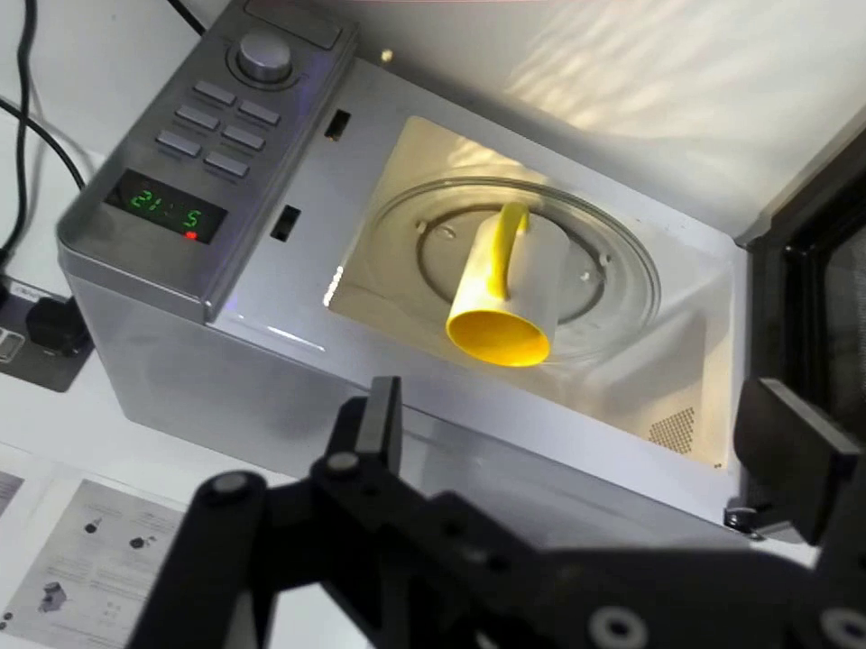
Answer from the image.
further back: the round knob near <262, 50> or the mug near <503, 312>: mug
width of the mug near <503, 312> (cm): 7.3
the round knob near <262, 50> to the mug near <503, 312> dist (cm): 22.4
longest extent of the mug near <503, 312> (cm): 12.2
